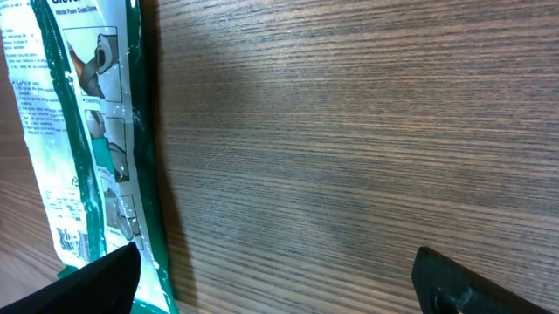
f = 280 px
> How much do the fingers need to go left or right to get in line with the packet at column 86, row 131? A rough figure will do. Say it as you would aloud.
Left five inches.
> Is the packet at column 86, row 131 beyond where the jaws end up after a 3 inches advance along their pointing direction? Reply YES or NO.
YES.
